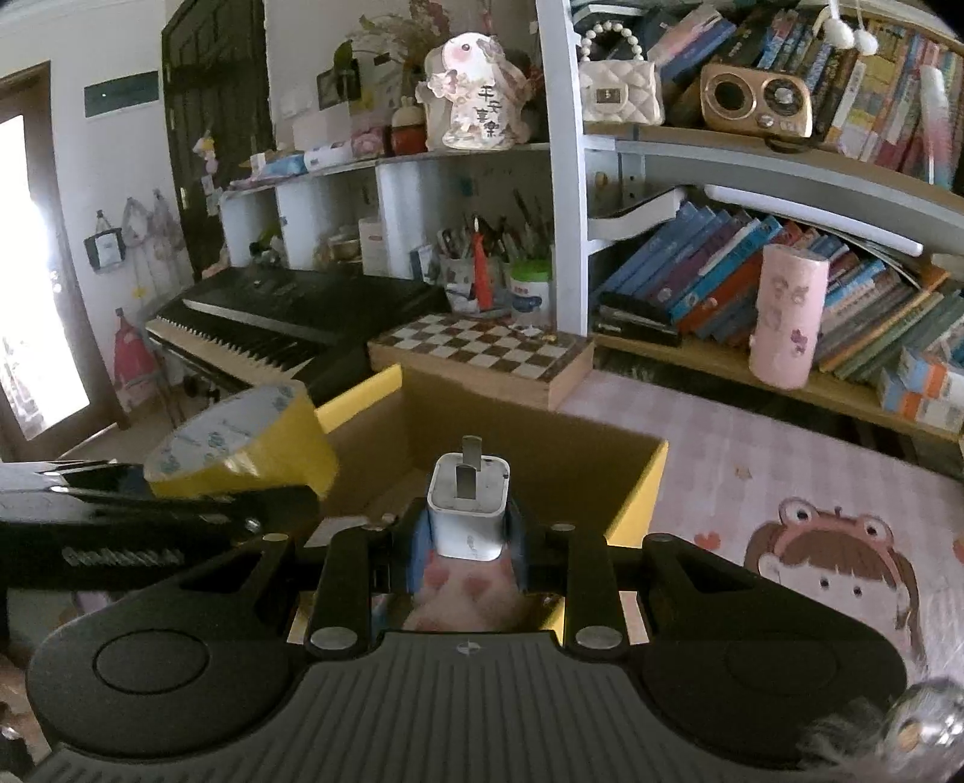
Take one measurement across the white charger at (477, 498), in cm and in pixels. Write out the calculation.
Actual size ≈ 2.1 cm
Edges: (428, 495), (506, 500)
Size in the image = √((506 - 428)² + (500 - 495)²) = 78 px
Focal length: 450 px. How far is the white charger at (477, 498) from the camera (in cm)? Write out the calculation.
Distance from the camera = focal length × actual size / size in the image = 450 × 2.1 / 78 = 12.1 cm
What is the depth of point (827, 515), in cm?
31.8
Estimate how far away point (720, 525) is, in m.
0.338
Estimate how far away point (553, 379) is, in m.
0.493
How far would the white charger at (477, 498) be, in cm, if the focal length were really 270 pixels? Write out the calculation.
Distance from the camera = focal length × actual size / size in the image = 270 × 2.1 / 78 = 7.3 cm
